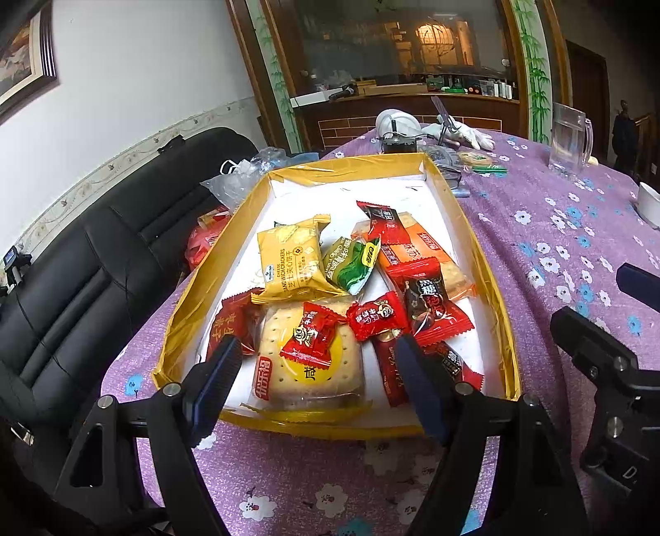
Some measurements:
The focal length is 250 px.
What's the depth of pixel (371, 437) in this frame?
9.7 cm.

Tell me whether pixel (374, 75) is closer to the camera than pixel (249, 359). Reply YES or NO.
NO.

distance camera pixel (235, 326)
16.5 cm.

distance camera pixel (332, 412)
13.2 cm.

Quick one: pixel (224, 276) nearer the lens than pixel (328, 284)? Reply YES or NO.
NO.

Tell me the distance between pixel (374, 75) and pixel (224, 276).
146.1 cm.

